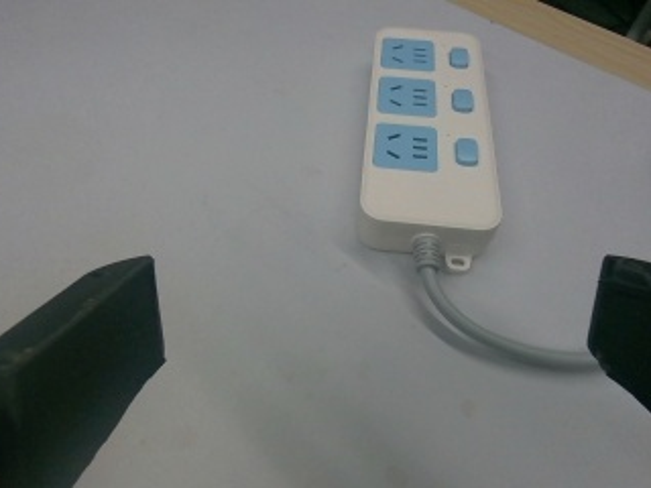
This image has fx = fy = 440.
Prompt: Between the point at (135,139) and the point at (114,348), what's the distance in cm? Digits only.
Response: 24.1

Prompt: Please give distance of the point at (169,322) from the point at (204,31). Measure in cm. Digits only.
Response: 24.9

Prompt: Estimate, in the real 3D scene, the distance from the power strip at (428,139) to the point at (188,425). Measure in cm. Digits only.
Response: 18.4

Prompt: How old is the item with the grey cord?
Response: The photo can't show its age.

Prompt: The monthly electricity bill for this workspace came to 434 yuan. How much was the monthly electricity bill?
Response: 434 yuan

Prompt: Find the distance between the power strip at (428,139) and the camera. Measure in cm. Digits only.
Response: 24.1

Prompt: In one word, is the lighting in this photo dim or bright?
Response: Dim

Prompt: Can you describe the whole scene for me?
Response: A white power strip with blue sockets and blue switches lies on a pale, plain surface, with a grey cord curving off to the right. Two dark gripper fingers show at the left and right edges. A light wood-coloured edge runs across the top right corner.

